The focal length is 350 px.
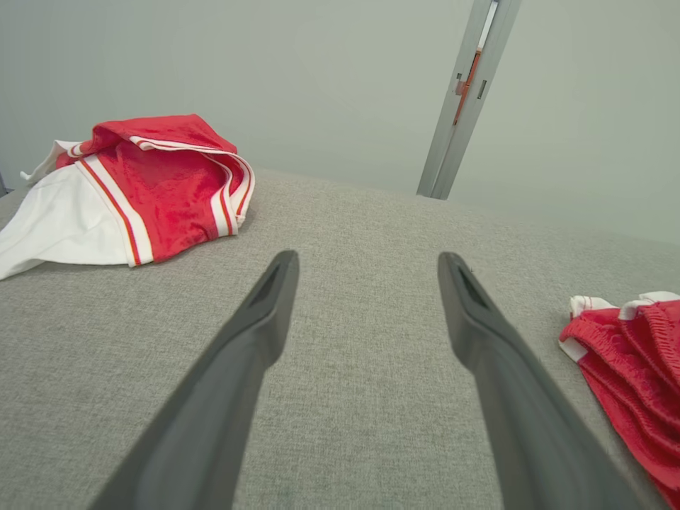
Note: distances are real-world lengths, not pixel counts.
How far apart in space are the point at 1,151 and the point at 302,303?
93.4 centimetres

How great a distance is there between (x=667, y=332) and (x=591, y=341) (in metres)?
0.046

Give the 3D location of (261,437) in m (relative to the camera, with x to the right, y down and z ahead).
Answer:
(-0.040, 0.093, 0.180)

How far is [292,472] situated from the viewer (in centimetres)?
17.1

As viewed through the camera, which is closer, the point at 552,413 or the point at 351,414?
the point at 552,413

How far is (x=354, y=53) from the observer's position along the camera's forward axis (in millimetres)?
621

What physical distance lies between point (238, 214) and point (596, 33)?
71.7cm

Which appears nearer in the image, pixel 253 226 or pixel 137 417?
pixel 137 417

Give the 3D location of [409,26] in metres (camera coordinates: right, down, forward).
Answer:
(0.123, -0.407, 0.591)

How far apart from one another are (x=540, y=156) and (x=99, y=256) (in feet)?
2.585

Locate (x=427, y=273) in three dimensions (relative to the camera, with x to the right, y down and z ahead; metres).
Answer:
(0.077, 0.016, 0.304)

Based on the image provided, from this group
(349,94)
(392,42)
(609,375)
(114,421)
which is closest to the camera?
(114,421)

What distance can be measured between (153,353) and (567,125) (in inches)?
31.77

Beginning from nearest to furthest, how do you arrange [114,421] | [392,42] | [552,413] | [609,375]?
[552,413] → [114,421] → [609,375] → [392,42]

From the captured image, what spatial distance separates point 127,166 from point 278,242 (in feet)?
0.484

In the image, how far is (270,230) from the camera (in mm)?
322

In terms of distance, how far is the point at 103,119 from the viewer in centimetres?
71.6

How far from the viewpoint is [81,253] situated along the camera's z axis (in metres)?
0.255

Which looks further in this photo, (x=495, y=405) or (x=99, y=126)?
(x=99, y=126)

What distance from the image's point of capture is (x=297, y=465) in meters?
0.173

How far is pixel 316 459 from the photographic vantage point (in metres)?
0.177

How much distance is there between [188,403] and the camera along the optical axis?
63 mm

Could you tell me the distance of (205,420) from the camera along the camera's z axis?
0.208ft
